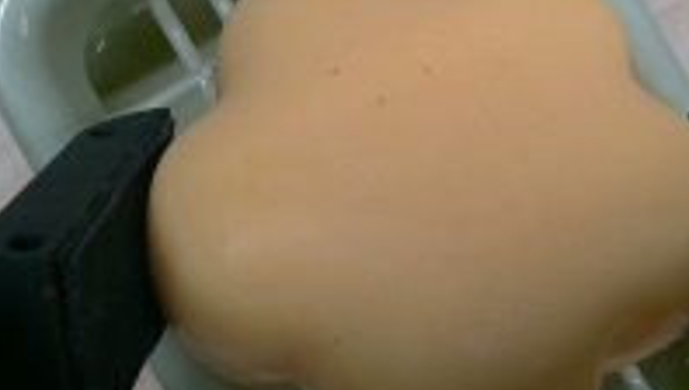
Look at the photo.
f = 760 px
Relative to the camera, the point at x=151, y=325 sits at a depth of 9cm.
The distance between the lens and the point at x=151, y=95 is 13cm.
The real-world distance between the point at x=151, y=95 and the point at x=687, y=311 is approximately 9cm.
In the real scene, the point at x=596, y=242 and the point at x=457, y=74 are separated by 2cm, point to point.
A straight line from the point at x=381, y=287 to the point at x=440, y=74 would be 2cm long.
